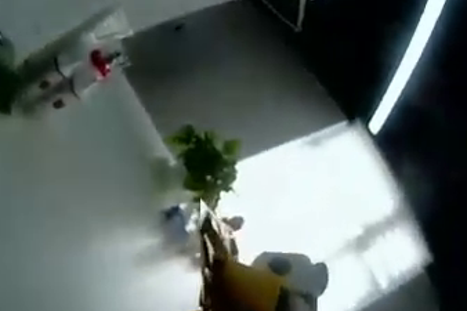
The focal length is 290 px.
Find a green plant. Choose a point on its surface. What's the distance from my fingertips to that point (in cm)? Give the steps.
Where the fingertips would meet: at (208, 294), depth ≈ 12.4 cm
Green plant: at (207, 158), depth ≈ 126.1 cm
Ahead = object depth - fingertip depth = 126.1 - 12.4 = 113.7 cm
Right of the fingertips ≈ -2.4 cm
Down from the fingertips ≈ -15.0 cm
Distance = √(ahead² + right² + down²) = √(113.7² + (-2.4)² + (-15.0)²) = 114.7 cm
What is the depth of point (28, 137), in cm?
33.8
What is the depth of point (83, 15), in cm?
85.7
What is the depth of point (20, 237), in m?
0.258
